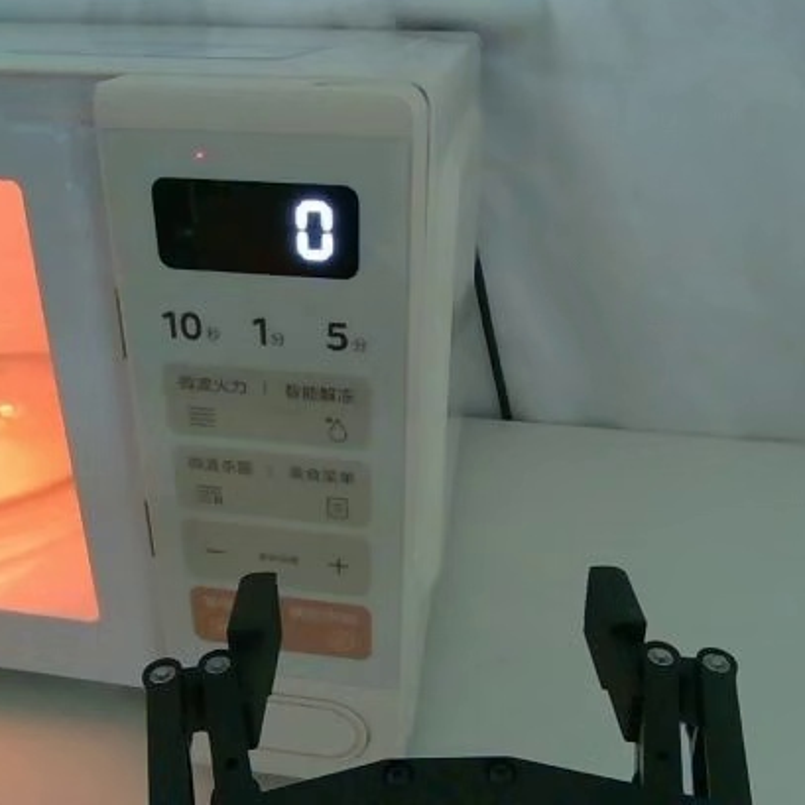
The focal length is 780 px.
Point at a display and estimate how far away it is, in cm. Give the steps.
Position in the image: (260, 227)
Edge pixels: (156, 224), (359, 232)
Apparent size = sqrt((359 - 156)^2 + (232 - 224)^2) = 203 px
Actual size ≈ 5.2 cm
Depth = focal length * actual size / apparent size = 780 * 5.2 / 203 = 20.0 cm
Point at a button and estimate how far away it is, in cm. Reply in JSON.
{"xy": [327, 727], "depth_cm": 26.0}
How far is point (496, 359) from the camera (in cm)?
51.8
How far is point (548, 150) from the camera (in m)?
0.452
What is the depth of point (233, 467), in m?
0.222
